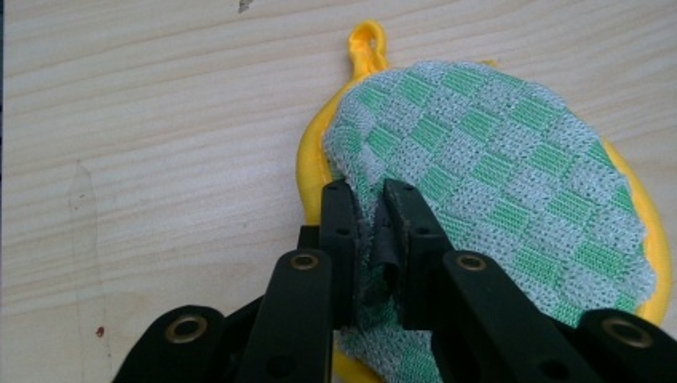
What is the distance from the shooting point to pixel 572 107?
5.85 inches

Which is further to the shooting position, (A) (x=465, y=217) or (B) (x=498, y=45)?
(B) (x=498, y=45)

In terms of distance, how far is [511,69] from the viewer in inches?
6.08

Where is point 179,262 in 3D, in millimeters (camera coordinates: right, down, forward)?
(-60, 27, 130)

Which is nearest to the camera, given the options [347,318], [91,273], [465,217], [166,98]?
[347,318]

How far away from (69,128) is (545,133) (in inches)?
7.26

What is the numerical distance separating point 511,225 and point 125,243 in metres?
0.136

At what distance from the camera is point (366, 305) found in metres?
0.091

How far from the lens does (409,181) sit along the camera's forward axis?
0.364 feet

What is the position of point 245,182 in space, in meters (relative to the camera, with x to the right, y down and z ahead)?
(-0.038, -0.004, 0.139)

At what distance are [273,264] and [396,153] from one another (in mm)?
61

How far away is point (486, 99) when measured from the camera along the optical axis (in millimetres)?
115

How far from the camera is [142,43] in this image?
16.0 cm

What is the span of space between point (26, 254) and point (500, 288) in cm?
16.4

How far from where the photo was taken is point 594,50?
6.19 inches

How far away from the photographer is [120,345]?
0.398 feet

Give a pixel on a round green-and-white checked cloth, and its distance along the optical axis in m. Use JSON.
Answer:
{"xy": [495, 184], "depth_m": 0.105}

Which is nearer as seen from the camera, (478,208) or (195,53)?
(478,208)
